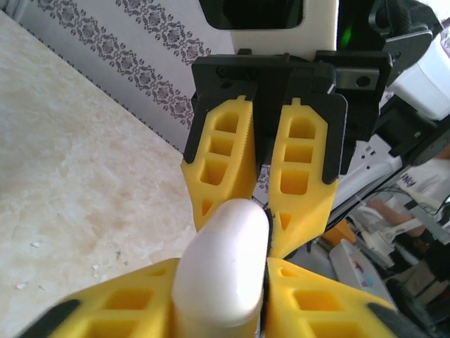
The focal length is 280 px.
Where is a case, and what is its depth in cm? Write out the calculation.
Location: (221, 260)
Opposite edges: (179, 262), (264, 274)
Size in the image = sqrt((264 - 179)**2 + (274 - 262)**2) = 86 px
Physical size ~ 2.2 cm
Depth = focal length * physical size / size in the image = 280 * 2.2 / 86 = 7.2 cm
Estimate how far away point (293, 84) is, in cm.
12.2
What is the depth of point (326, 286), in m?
0.071
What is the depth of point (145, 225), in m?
0.457
